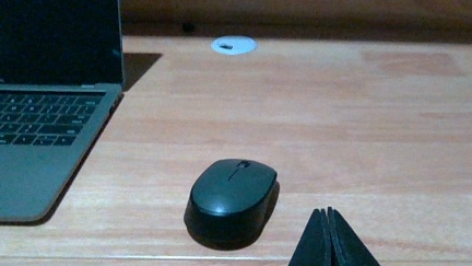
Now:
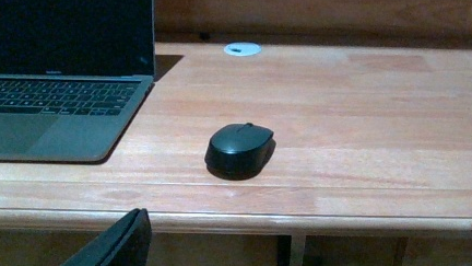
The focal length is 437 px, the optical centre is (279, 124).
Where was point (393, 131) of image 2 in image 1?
[430, 165]
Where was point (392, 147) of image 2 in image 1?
[432, 190]
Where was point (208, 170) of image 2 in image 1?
[189, 233]
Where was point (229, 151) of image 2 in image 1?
[218, 212]
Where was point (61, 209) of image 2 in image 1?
out of view
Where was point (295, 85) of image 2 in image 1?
[300, 96]
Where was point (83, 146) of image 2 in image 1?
[17, 196]
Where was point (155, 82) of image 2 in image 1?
[125, 92]
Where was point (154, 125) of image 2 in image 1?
[119, 158]
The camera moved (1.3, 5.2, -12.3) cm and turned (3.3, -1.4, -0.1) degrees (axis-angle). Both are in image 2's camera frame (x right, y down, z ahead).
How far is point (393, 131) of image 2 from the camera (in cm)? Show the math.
Match in image 1: (430, 165)
Lens distortion: small
With the camera's turn undone = (430, 165) rotated by (-3.3, 1.4, 0.1) degrees = (443, 191)
Shift in y = 191 − 131 = 60 px
Pixels from centre = 191 − 124 = 67 px
Depth = (focal length × move down − pixels from centre × move ahead) ÷ shift = (437 × 5.2 − 67 × (-12.3)) ÷ 60 = (2272.4 − (-824.1)) ÷ 60 = 3096.5 ÷ 60 = 51.6 cm
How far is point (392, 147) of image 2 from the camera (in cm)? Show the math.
Match in image 1: (432, 190)
Lens distortion: small
With the camera's turn undone = (432, 190) rotated by (-3.3, 1.4, 0.1) degrees = (446, 217)
Shift in y = 217 − 147 = 70 px
Pixels from centre = 217 − 124 = 93 px
Depth = (focal length × move down − pixels from centre × move ahead) ÷ shift = (437 × 5.2 − 93 × (-12.3)) ÷ 70 = (2272.4 − (-1143.9)) ÷ 70 = 3416.3 ÷ 70 = 48.8 cm
